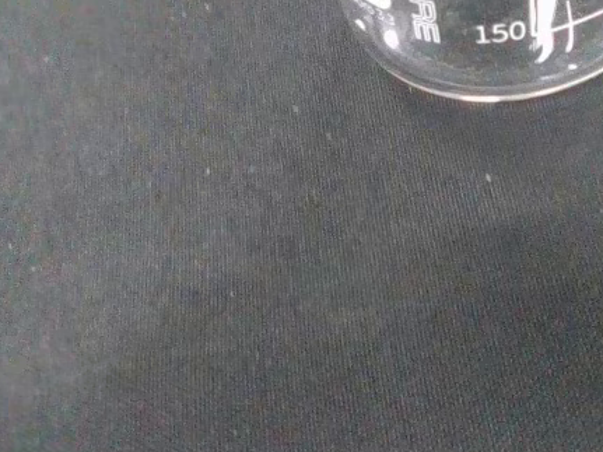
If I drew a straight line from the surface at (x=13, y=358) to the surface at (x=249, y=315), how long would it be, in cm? 4.2 cm
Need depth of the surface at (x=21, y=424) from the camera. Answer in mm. 144 mm
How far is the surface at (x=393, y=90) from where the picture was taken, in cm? 16.1 cm
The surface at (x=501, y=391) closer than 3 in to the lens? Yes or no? no
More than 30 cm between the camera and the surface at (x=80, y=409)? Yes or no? no
